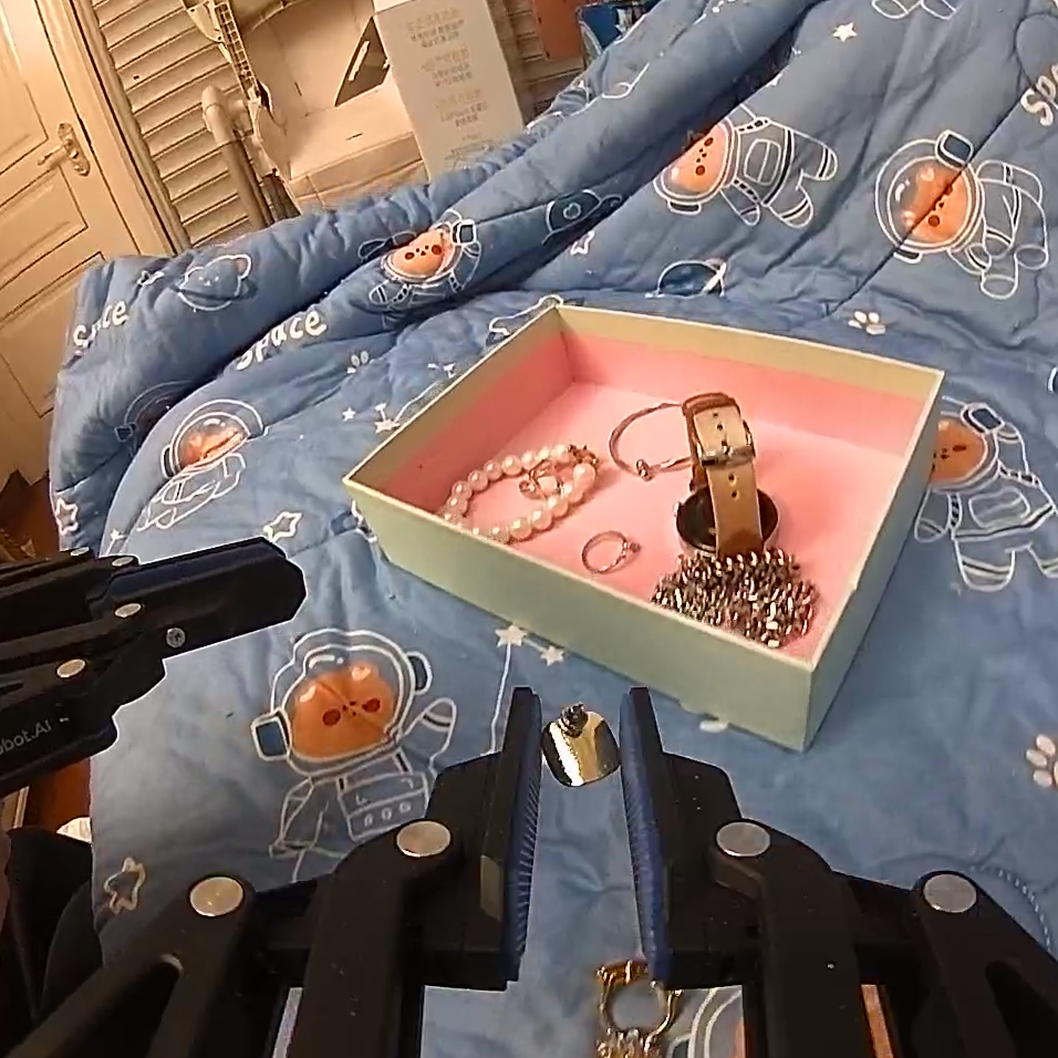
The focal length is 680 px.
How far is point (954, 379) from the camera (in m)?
0.30
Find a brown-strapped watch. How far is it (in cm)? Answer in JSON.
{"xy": [728, 519], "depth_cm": 23.5}
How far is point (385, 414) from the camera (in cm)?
37.7
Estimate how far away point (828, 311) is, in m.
0.37
